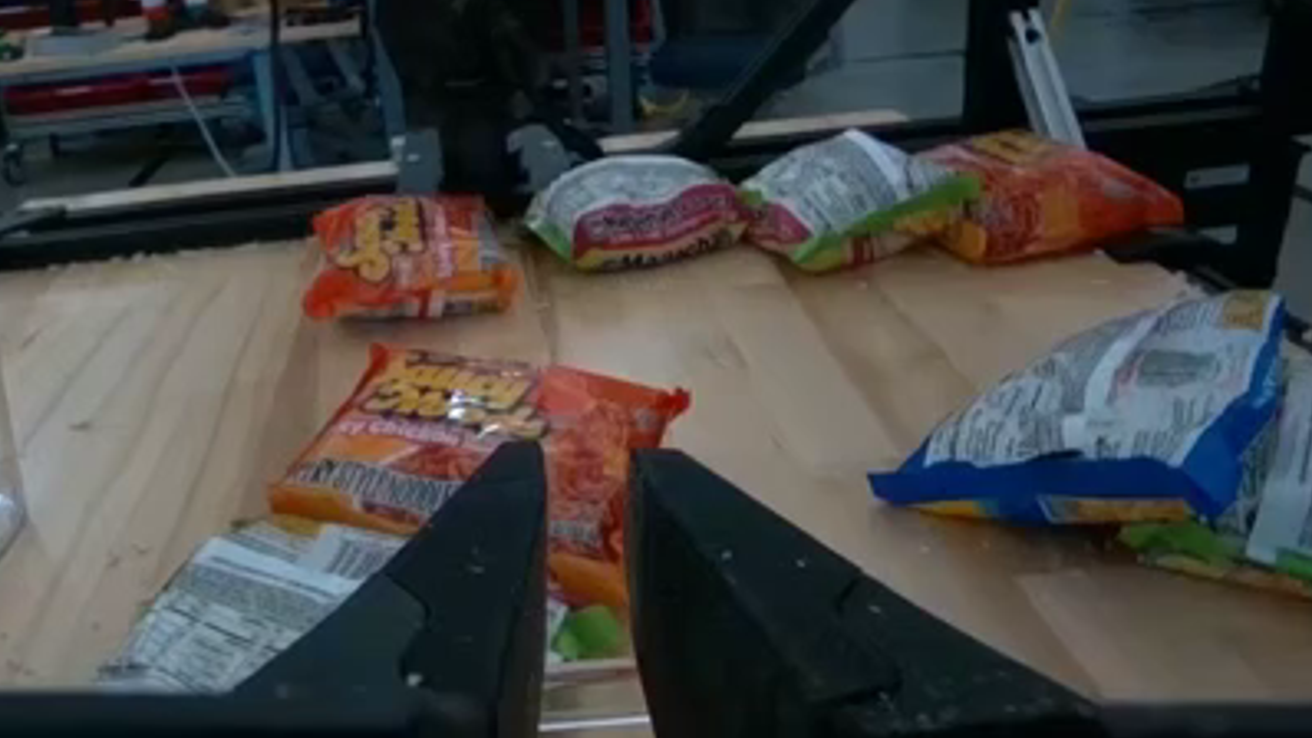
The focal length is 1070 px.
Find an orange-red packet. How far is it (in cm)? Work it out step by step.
Pixel: (413, 255)
Edges: (324, 256), (509, 256)
Size in the image = 509 - 324 = 185 px
Actual size ≈ 10.6 cm
Distance from the camera = focal length × actual size / size in the image = 1070 × 10.6 / 185 = 61.3 cm
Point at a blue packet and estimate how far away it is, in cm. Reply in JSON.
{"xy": [1109, 436], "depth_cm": 34.4}
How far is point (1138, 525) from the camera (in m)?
0.357
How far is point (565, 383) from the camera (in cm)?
43.8
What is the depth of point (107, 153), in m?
3.675
